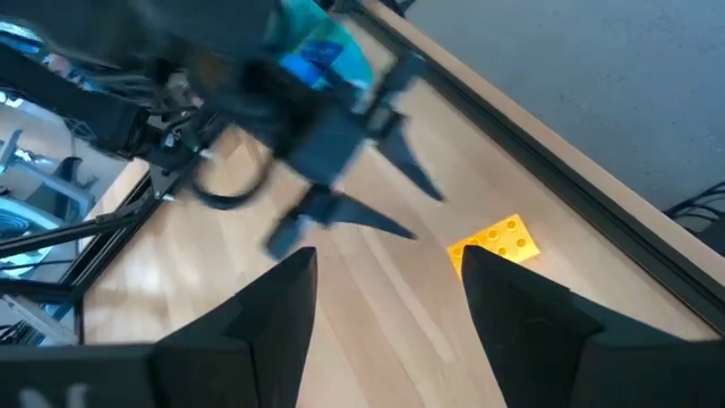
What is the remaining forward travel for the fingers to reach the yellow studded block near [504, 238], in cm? 17.9
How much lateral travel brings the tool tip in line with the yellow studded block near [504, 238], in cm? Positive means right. +10.5
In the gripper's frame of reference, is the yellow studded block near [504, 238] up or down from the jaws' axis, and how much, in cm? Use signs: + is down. +7.8
